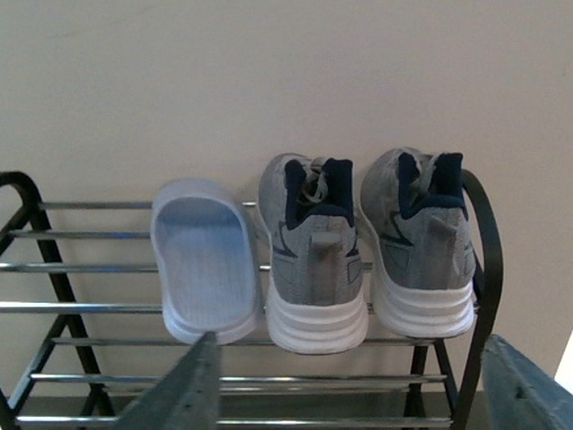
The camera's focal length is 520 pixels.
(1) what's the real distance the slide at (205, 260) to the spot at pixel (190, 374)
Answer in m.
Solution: 0.410 m
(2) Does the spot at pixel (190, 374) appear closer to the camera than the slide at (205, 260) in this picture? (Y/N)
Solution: Y
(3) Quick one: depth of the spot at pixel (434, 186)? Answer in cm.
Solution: 44.1 cm
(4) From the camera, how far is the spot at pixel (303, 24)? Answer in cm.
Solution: 51.8 cm
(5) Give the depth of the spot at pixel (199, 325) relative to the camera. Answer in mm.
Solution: 405 mm
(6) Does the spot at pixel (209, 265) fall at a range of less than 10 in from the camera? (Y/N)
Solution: N
